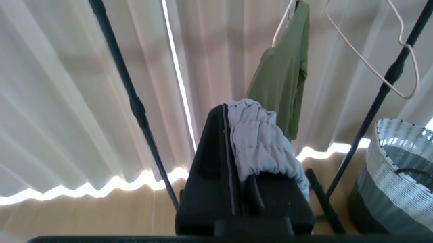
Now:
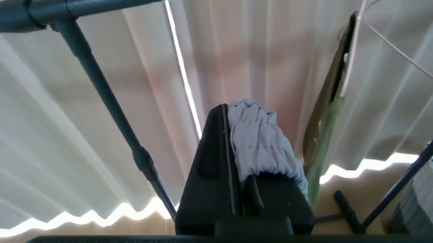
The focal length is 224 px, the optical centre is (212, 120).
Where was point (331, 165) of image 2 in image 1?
[305, 147]
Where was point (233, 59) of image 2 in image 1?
[215, 41]
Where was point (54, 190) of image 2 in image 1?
[53, 159]
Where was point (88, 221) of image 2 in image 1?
[83, 195]
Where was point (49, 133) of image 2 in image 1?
[54, 102]
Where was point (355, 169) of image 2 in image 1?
[325, 150]
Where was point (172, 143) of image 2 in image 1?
[163, 117]
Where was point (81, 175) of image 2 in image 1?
[79, 144]
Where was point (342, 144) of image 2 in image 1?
[312, 126]
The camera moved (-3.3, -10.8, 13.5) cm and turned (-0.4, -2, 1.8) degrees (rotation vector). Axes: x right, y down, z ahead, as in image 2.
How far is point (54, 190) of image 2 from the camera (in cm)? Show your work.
Same point in image 1: (53, 159)
Lens distortion: small
Corrected for the turn = (53, 159) rotated by (0.4, 2, -1.8) degrees = (66, 161)
Disparity in y = 161 - 190 = -29 px
Pixels from centre = 161 - 120 = 41 px
Depth = (focal length * move down - pixels from centre * move ahead) / disparity = (224 * (-10.8) - 41 * 13.5) / (-29) = (-2419.2 - 553.5) / (-29) = -2972.7 / (-29) = 102.5 cm
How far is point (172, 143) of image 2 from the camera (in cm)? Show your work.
Same point in image 1: (163, 117)
Lens distortion: small
Corrected for the turn = (163, 117) rotated by (0.4, 2, -1.8) degrees = (171, 117)
Disparity in y = 117 - 143 = -26 px
Pixels from centre = 117 - 120 = -3 px
Depth = (focal length * move down - pixels from centre * move ahead) / disparity = (224 * (-10.8) - (-3) * 13.5) / (-26) = (-2419.2 - (-40.5)) / (-26) = -2378.7 / (-26) = 91.5 cm
